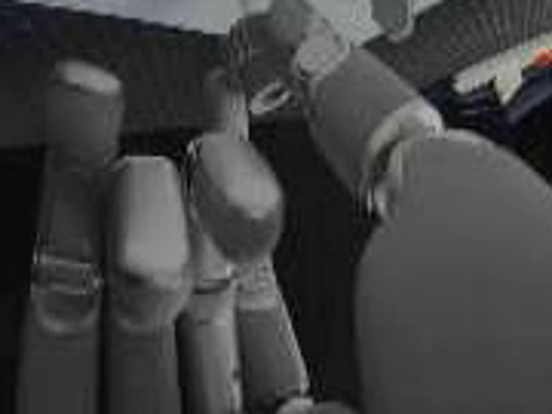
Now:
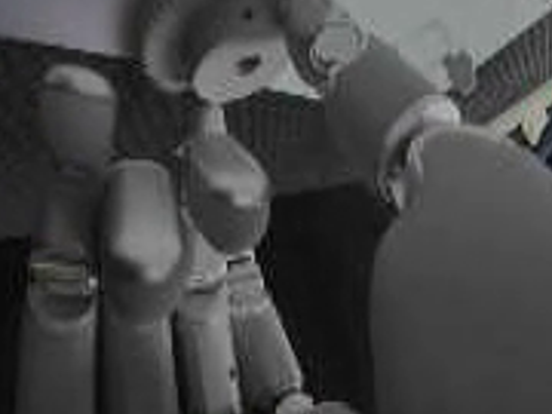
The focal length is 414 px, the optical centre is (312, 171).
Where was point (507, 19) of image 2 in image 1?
out of view
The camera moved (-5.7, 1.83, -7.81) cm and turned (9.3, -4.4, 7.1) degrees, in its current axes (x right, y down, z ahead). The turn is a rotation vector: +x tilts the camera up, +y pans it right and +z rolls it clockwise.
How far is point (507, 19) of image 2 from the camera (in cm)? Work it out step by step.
Same point in image 1: out of view, so can't triangulate
Depth by eye ≈ 27.5 cm
